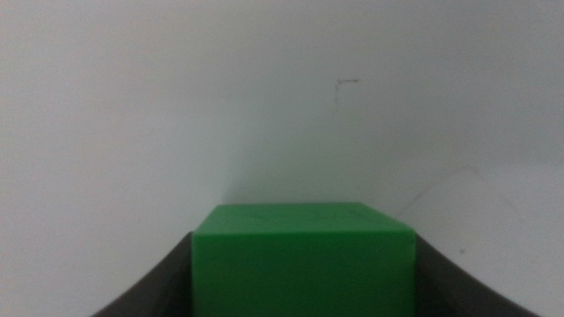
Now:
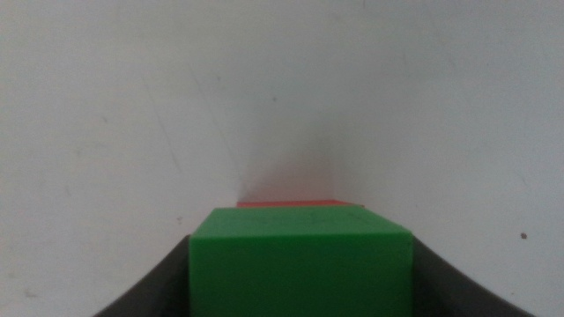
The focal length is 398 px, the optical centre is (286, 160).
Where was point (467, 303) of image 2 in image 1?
on the gripper
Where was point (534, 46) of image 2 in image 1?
out of view
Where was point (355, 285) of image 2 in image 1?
moved
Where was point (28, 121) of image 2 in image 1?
out of view
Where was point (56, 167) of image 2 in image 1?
out of view
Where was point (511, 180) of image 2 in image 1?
out of view
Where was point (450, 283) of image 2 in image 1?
on the gripper
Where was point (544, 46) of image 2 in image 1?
out of view
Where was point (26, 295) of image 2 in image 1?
out of view
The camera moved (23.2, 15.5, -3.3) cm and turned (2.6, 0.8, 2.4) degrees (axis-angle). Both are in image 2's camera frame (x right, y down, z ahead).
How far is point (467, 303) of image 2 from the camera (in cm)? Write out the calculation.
Match in image 1: it moves with the camera, so can't triangulate
Estimated depth ≈ 7.7 cm
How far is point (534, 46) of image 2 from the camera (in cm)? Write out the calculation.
Match in image 1: out of view, so can't triangulate
Estimated depth ≈ 20.8 cm
